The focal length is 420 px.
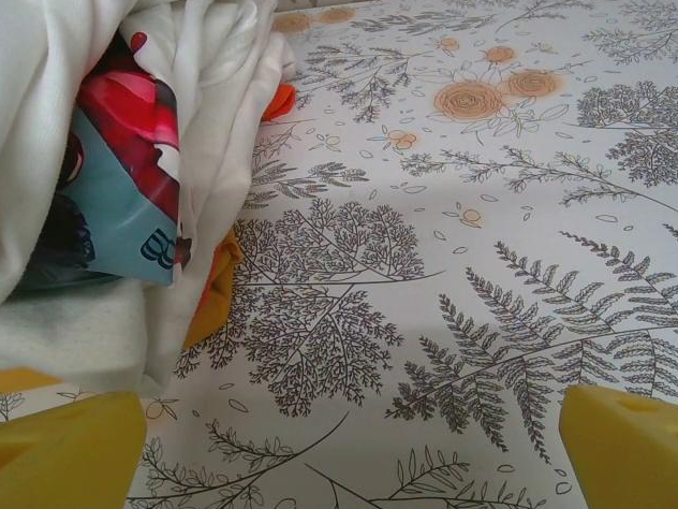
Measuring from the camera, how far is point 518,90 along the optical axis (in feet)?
0.818

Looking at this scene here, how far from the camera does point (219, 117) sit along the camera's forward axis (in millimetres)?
179

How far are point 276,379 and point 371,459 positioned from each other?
46 mm

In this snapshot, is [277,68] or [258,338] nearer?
[258,338]

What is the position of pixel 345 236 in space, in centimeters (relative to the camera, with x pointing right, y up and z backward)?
(0.3, 0.8, -19.9)

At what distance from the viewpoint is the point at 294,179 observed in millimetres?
228

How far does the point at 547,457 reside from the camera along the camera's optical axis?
13.2 cm

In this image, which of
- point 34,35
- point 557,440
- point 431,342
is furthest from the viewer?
point 431,342

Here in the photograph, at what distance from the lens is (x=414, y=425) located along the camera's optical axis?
0.144m

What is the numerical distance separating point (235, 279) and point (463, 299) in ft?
0.332

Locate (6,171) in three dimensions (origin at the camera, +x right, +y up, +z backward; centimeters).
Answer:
(-6.6, 1.7, -8.3)

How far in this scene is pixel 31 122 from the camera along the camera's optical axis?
0.089 metres

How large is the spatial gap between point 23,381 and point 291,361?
0.108m

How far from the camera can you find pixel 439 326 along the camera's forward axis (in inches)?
6.48

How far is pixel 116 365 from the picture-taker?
4.38 inches

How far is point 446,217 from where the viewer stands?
7.79 inches

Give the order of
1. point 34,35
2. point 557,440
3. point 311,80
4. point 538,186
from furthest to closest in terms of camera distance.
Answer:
point 311,80 > point 538,186 > point 557,440 > point 34,35

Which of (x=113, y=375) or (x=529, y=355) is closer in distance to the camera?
(x=113, y=375)

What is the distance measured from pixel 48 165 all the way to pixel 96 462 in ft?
0.204

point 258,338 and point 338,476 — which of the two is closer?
point 338,476

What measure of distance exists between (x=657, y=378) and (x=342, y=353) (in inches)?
4.36

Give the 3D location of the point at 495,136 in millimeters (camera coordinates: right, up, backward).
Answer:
(85, 64, -227)
